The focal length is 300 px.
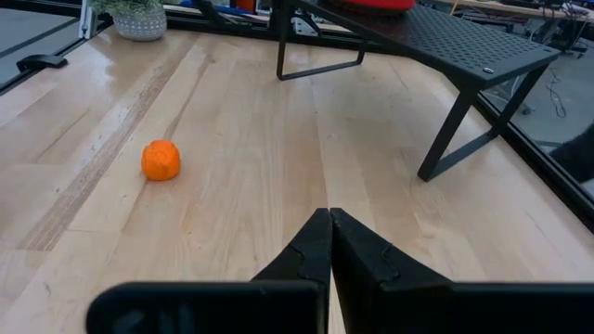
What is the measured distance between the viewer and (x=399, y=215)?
31.8 centimetres

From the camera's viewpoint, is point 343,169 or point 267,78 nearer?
point 343,169

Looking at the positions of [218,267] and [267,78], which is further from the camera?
[267,78]

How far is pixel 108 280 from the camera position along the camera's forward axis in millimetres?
227

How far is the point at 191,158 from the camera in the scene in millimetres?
345

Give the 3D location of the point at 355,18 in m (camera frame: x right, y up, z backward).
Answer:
(0.073, 0.194, -0.382)

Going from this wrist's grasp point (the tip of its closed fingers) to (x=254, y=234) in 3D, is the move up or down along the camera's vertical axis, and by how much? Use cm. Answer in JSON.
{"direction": "down", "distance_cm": 4.1}

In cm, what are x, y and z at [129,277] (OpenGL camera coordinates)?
(-13.1, -8.4, -23.1)

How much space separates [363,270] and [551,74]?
15.171ft

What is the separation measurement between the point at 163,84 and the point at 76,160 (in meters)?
0.192

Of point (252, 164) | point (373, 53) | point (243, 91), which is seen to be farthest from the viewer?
point (373, 53)

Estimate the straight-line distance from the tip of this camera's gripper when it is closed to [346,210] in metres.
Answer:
0.210

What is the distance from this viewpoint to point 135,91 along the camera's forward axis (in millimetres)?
440

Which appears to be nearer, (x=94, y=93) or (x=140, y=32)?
(x=94, y=93)

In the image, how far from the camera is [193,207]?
0.956 feet

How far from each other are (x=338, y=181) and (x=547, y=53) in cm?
30.6

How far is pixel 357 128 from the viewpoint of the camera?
44.0 cm

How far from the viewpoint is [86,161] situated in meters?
0.319

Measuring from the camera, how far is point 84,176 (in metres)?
0.303

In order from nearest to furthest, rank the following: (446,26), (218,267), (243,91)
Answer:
(218,267) < (446,26) < (243,91)

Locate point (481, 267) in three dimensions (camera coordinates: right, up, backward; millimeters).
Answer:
(172, -93, -279)

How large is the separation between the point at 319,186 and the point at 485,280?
180 mm

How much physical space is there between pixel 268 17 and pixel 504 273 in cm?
69.8

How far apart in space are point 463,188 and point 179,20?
0.643 meters

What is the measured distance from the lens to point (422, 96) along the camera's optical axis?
553 mm

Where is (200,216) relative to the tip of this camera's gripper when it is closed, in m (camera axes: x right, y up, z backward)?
(-0.103, -0.026, -0.175)

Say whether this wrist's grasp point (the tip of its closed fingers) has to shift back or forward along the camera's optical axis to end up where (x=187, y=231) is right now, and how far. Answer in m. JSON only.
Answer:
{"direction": "forward", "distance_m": 0.160}
